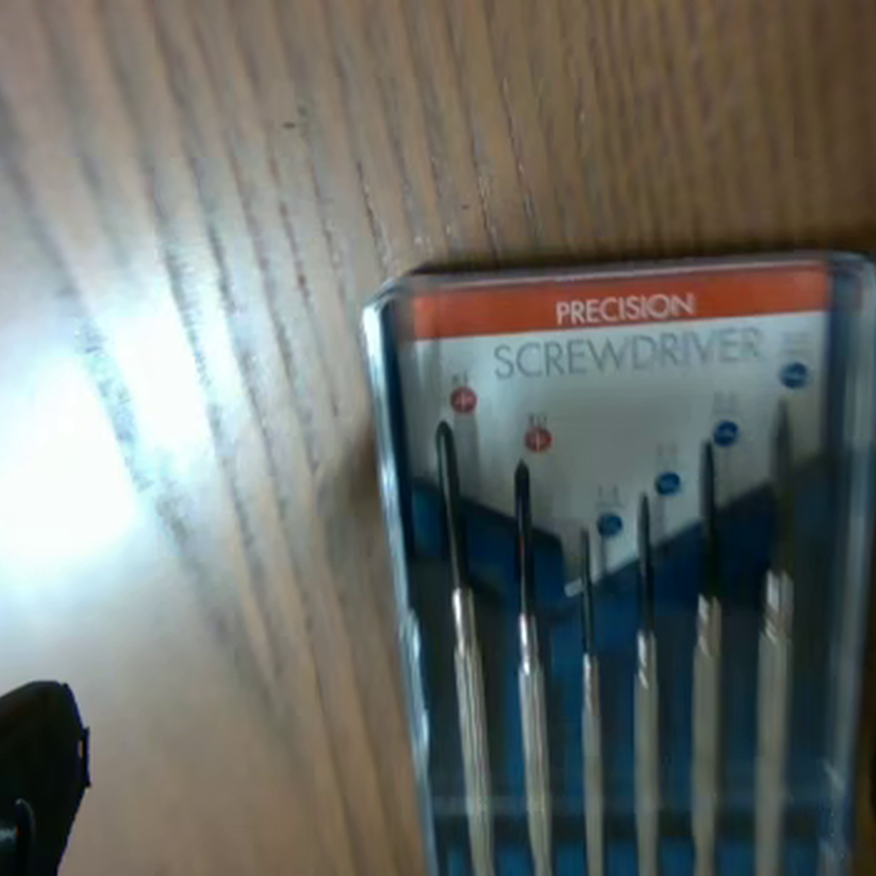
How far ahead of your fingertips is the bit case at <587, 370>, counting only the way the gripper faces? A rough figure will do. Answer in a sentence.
Along the tool axis, the bit case at <587, 370> sits beyond the tool tip by 2 in.

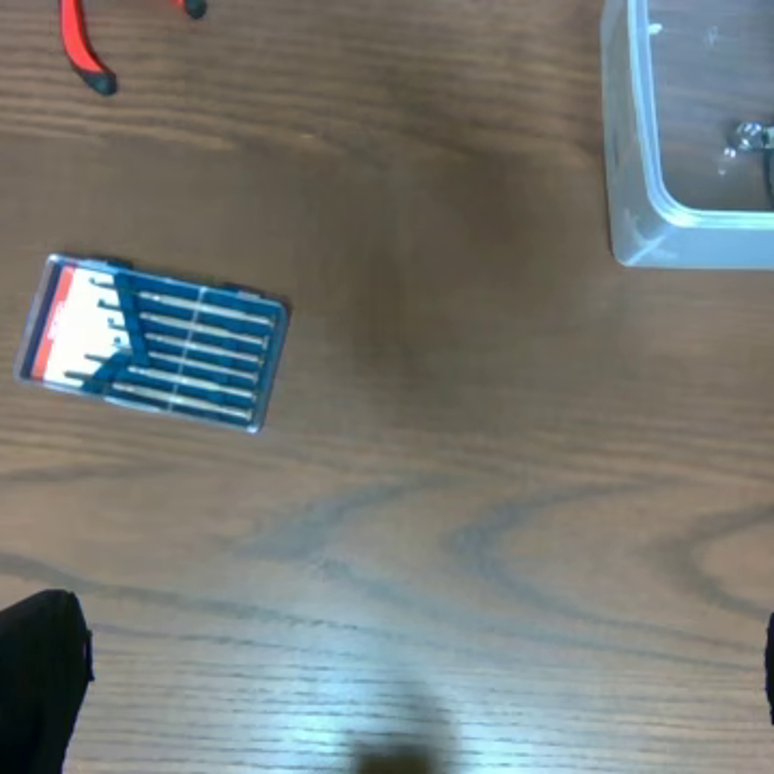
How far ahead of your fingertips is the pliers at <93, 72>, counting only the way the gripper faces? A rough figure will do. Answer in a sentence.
Along the tool axis, the pliers at <93, 72> sits beyond the tool tip by 14 in.

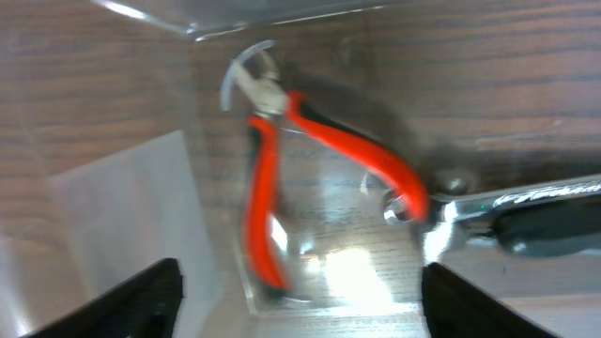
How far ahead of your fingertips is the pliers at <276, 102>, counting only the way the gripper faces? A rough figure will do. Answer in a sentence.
Along the tool axis, the pliers at <276, 102> sits beyond the tool tip by 3 in.

